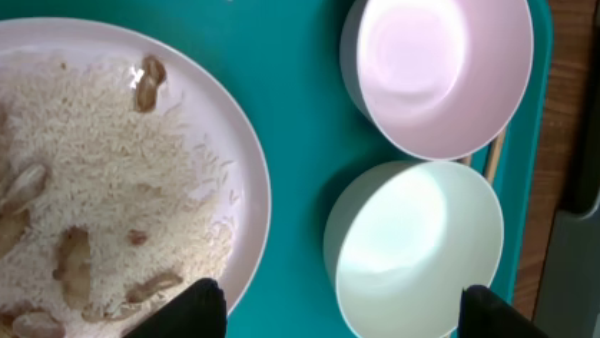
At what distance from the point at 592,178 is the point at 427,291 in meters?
0.17

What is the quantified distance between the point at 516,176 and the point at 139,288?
0.26 m

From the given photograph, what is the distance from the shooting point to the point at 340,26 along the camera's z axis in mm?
266

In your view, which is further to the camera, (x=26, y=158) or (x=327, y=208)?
(x=327, y=208)

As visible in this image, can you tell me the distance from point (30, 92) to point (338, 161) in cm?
16.4

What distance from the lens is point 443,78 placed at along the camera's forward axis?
0.29 m

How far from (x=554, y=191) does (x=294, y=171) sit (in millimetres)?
236

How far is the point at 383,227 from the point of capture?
0.31 meters

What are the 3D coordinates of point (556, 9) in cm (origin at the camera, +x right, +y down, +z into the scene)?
(19.2, -12.0, 32.4)

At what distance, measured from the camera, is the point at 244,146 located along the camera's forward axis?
0.25m

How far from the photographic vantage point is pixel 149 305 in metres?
0.26

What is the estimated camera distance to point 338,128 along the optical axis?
283 millimetres

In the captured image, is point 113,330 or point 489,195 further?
point 489,195

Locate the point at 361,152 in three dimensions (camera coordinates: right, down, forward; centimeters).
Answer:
(3.9, -1.1, 29.3)

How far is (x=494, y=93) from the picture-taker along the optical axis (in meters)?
0.27

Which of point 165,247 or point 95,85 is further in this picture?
point 165,247

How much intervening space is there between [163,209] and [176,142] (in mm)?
36

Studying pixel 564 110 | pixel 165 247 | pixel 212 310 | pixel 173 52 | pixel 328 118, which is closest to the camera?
pixel 212 310

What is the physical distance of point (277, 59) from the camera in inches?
10.18

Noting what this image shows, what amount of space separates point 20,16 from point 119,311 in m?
0.15

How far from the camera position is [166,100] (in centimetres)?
24.0

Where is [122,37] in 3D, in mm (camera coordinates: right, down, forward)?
(-80, -60, 216)

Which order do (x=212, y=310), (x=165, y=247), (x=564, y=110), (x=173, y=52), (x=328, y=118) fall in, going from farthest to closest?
(x=564, y=110), (x=328, y=118), (x=165, y=247), (x=173, y=52), (x=212, y=310)
